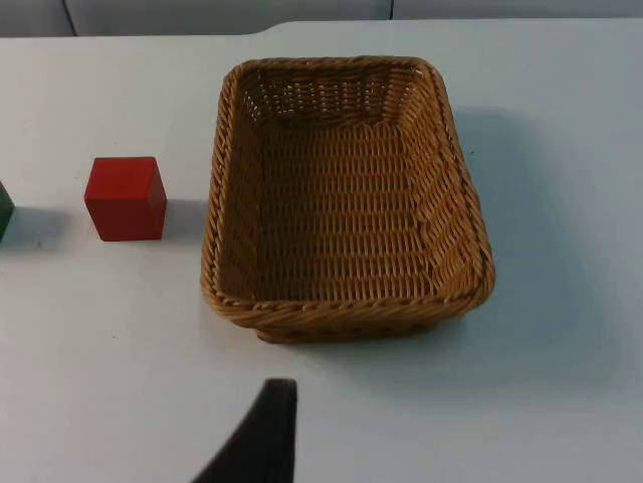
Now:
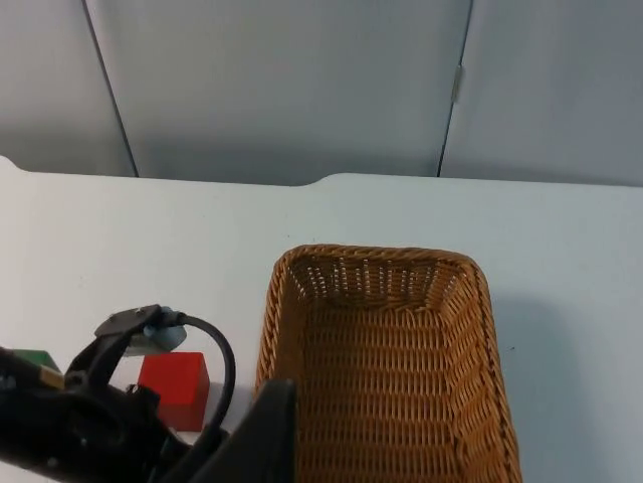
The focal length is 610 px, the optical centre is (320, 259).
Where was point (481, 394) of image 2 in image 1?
[442, 170]
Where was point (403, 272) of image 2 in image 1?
[358, 83]
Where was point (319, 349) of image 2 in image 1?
[278, 163]
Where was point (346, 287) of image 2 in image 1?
[301, 106]
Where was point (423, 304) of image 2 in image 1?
[381, 118]
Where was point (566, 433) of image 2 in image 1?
[527, 213]
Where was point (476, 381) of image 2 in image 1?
[436, 161]
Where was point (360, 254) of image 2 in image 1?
[312, 64]
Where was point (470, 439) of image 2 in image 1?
[433, 214]
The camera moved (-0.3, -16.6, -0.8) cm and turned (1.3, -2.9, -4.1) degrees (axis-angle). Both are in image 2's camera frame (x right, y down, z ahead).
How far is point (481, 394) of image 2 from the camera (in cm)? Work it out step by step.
In image 1: (442, 170)
Lens distortion: small
Without the rotation = (442, 170) rotated by (-1.3, 2.9, 4.1) degrees = (480, 193)
Shift in y = 193 − 394 = -201 px
Pixels from centre = 193 − 259 = -66 px
Depth = (focal length × move down − pixels from centre × move ahead) ÷ shift = (610 × (-16.6) − (-66) × (-0.8)) ÷ (-201) = (-10126 − 52.8) ÷ (-201) = -10178.8 ÷ (-201) = 50.6 cm
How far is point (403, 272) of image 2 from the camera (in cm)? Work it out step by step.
In image 1: (358, 83)
Lens distortion: small
Without the rotation = (358, 83) rotated by (-1.3, 2.9, 4.1) degrees = (401, 101)
Shift in y = 101 − 272 = -171 px
Pixels from centre = 101 − 259 = -158 px
Depth = (focal length × move down − pixels from centre × move ahead) ÷ shift = (610 × (-16.6) − (-158) × (-0.8)) ÷ (-171) = (-10126 − 126.4) ÷ (-171) = -10252.4 ÷ (-171) = 60.0 cm
